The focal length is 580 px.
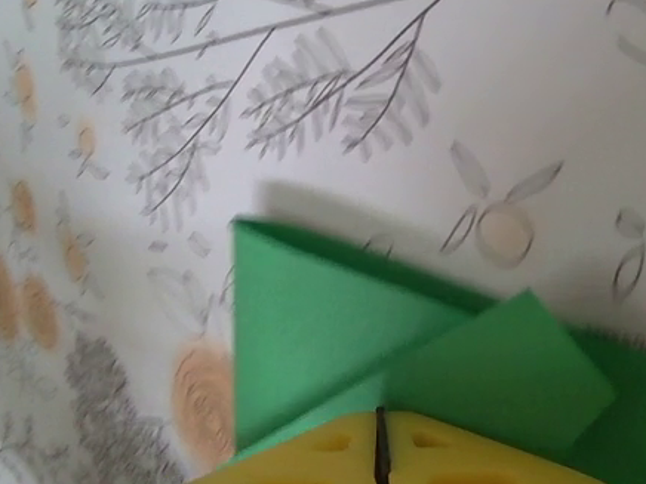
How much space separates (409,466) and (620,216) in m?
0.04

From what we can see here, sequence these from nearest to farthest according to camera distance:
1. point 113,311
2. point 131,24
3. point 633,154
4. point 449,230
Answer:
point 633,154
point 449,230
point 131,24
point 113,311

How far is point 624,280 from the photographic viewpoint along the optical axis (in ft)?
0.25

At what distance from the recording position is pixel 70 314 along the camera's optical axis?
20.4 cm

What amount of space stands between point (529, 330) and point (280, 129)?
0.216ft

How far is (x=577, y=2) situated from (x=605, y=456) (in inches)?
2.42

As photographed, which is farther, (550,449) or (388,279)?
(388,279)

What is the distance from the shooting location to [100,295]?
0.19m

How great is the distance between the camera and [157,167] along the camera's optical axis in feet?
0.49

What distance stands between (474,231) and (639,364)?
0.099 feet

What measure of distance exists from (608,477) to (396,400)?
3.2 centimetres

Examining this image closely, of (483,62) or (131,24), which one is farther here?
(131,24)

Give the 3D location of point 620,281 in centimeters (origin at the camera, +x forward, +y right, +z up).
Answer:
(7.6, 4.1, -0.6)

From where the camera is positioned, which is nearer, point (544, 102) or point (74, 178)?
point (544, 102)

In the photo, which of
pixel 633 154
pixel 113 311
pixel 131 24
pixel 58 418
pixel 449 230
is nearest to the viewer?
pixel 633 154

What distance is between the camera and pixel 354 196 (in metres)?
0.11

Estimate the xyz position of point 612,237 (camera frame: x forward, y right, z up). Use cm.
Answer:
(7.6, 4.0, 0.1)

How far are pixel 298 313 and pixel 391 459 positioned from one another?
0.143ft

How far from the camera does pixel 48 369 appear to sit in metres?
0.23

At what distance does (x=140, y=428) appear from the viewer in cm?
18.4

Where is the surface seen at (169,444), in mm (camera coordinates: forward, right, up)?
(173, -44, -58)

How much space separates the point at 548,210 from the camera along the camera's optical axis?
0.267 feet

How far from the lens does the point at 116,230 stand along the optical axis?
0.17 m
